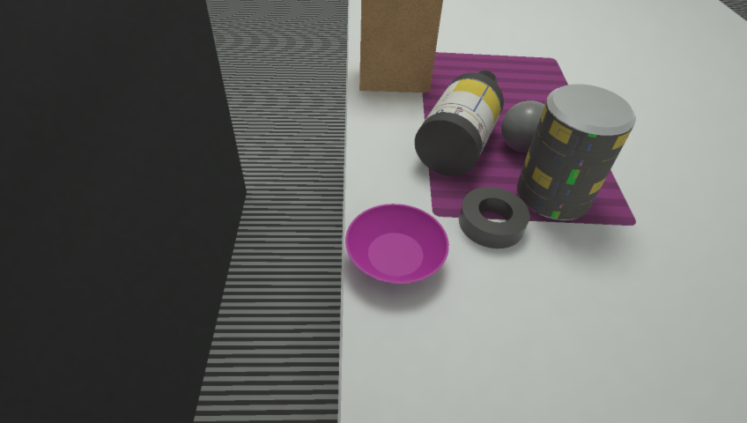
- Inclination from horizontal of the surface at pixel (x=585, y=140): 90°
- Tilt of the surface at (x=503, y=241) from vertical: 0°
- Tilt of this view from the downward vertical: 44°
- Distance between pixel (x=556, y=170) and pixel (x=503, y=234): 74 mm
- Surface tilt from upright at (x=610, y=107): 90°
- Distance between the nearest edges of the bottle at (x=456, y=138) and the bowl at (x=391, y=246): 81 mm
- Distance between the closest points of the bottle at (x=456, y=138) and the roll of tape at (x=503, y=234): 26 mm
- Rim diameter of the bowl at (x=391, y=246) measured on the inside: 85 mm
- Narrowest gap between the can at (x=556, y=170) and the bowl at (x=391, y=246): 103 mm
